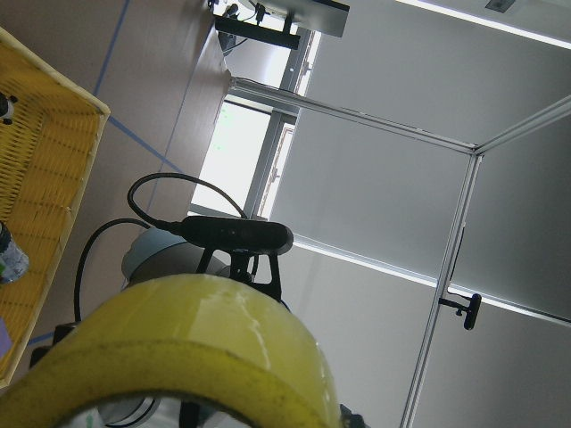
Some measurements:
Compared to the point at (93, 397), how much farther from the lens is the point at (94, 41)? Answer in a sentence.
Depth-wise, the point at (94, 41) exceeds the point at (93, 397) by 498 mm.

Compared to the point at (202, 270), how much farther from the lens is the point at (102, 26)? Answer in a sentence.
Depth-wise, the point at (102, 26) exceeds the point at (202, 270) by 281 mm.

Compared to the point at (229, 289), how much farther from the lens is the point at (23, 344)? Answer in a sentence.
Depth-wise, the point at (23, 344) exceeds the point at (229, 289) by 399 mm.

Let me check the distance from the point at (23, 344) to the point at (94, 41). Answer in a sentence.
In the real scene, the point at (23, 344) and the point at (94, 41) are separated by 442 mm, point to point.

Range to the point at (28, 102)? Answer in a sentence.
The image puts the point at (28, 102) at a depth of 504 mm.

